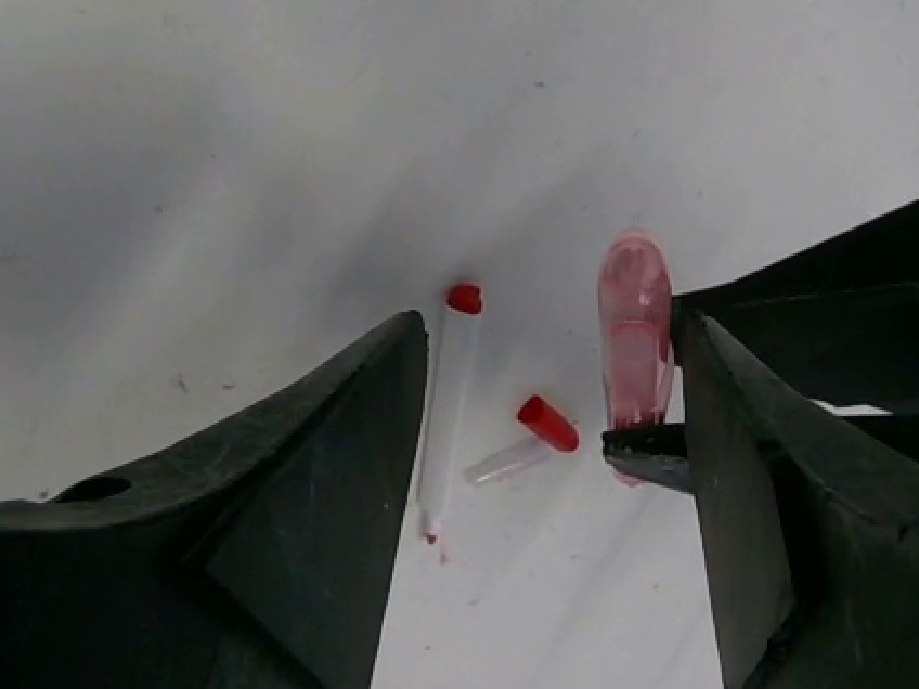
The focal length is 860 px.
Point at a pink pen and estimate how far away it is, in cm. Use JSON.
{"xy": [633, 280], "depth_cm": 14.8}
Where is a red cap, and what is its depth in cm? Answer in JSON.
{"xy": [536, 414], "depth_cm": 35.0}
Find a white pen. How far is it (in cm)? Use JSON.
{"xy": [456, 362], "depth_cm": 31.7}
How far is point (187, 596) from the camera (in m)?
0.06
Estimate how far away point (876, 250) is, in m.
0.18
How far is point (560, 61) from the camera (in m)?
0.30
